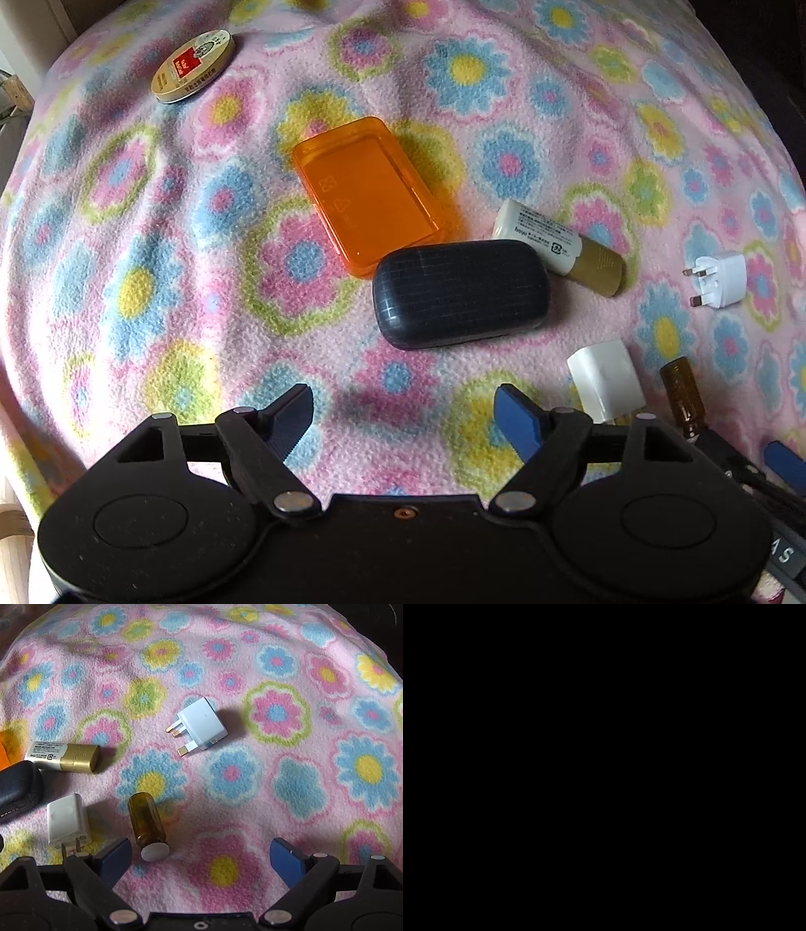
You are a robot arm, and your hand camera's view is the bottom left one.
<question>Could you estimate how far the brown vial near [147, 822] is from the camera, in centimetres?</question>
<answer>17.4 centimetres.</answer>
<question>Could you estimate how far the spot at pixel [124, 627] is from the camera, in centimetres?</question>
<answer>34.0 centimetres.</answer>
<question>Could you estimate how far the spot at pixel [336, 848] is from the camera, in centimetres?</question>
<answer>16.3 centimetres.</answer>
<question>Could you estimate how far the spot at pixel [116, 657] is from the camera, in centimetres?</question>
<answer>30.0 centimetres.</answer>
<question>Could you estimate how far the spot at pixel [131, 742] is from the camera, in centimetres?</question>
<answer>24.8 centimetres.</answer>
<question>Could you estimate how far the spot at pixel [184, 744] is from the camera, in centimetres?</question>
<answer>24.3 centimetres.</answer>
